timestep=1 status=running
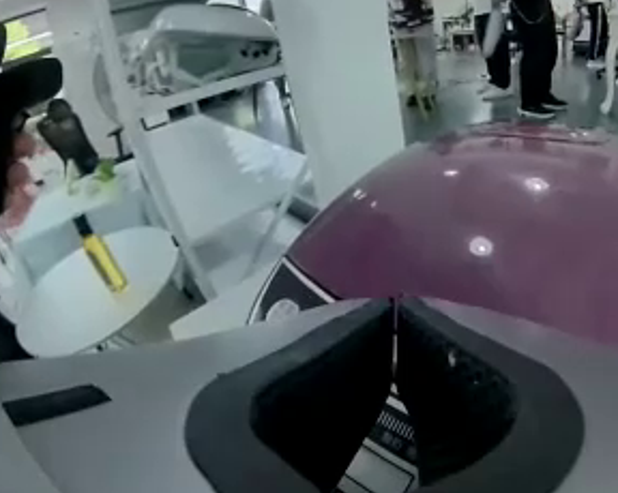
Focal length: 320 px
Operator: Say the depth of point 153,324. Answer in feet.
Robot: 2.6 feet.
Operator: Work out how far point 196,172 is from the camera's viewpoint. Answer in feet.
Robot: 4.8 feet.
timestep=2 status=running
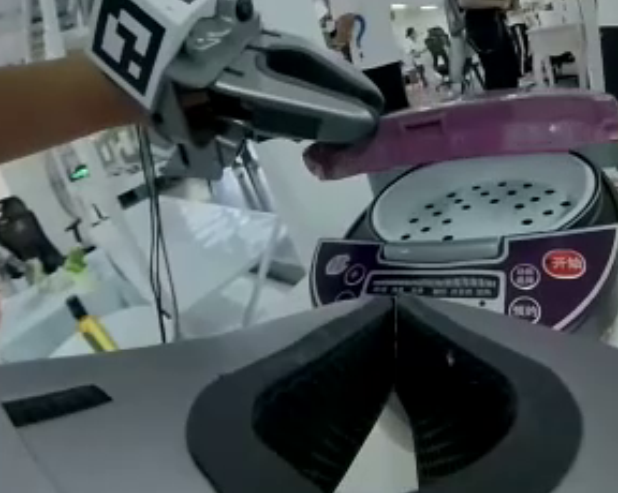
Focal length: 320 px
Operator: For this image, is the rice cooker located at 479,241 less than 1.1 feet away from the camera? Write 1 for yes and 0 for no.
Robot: 1
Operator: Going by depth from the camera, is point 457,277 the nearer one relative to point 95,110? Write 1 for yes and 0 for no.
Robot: 1
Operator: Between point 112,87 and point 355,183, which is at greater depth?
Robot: Point 355,183.
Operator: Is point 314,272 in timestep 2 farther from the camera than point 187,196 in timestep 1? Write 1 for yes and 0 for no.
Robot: 0
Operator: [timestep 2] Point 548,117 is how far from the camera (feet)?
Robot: 0.4 feet.
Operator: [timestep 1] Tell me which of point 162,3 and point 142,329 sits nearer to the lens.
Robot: Point 142,329.
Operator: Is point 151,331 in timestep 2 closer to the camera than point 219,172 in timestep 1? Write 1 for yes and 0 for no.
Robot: 1
